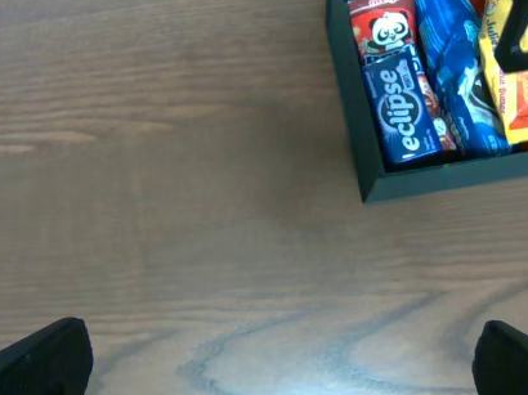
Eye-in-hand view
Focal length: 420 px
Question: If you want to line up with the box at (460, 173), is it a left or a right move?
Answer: Right.

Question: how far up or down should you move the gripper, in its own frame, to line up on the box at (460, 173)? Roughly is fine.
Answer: Down by 5 cm.

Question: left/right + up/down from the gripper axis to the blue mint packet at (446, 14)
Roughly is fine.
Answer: Right by 13 cm and up by 6 cm.

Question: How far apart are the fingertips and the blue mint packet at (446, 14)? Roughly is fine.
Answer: 31 cm.

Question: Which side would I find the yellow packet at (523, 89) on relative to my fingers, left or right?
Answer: Right.

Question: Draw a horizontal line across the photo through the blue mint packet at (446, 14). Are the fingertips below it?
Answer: Yes.

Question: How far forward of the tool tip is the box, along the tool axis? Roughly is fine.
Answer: 21 cm.

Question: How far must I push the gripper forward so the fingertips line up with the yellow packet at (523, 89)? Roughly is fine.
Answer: 22 cm.

